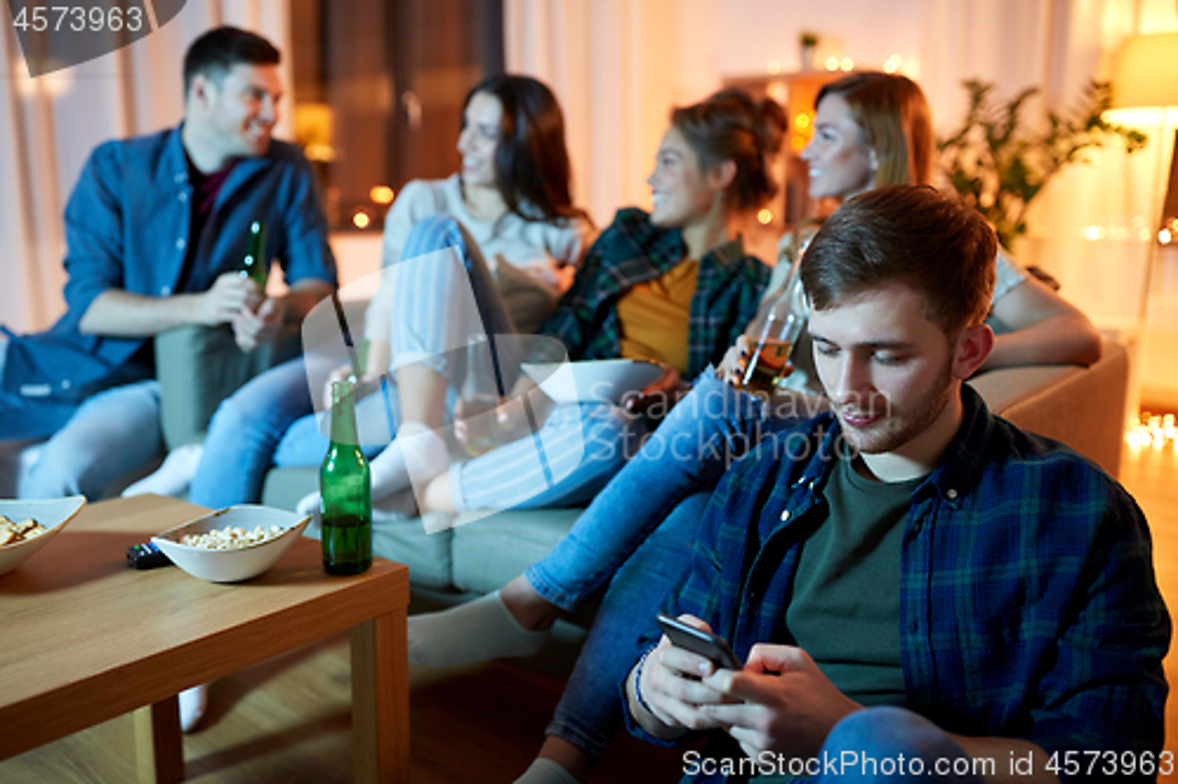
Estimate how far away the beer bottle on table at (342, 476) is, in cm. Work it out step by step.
Opposite edges: (342, 379), (348, 575)
True size ≈ 24.0 cm
Size in pixels = √((348 − 342)² + (575 − 379)²) = 196 px
Focal length ≈ 960 px
Depth = focal length × true size ÷ size in pixels = 960 × 24.0 ÷ 196 = 117.6 cm
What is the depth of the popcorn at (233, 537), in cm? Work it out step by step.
Opposite edges: (179, 539), (279, 536)
True size ≈ 12.1 cm
Size in pixels = √((279 − 179)² + (539 − 536)²) = 100 px
Depth = focal length × true size ÷ size in pixels = 960 × 12.1 ÷ 100 = 116.2 cm
